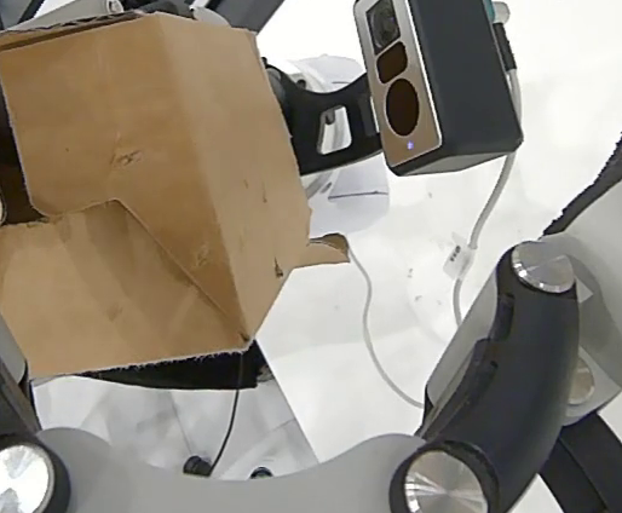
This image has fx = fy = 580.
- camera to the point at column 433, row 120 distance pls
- about 17.0 cm
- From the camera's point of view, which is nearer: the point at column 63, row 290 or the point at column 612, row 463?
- the point at column 612, row 463
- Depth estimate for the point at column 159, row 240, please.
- about 13.4 cm
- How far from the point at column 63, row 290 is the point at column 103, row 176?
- about 3.1 cm
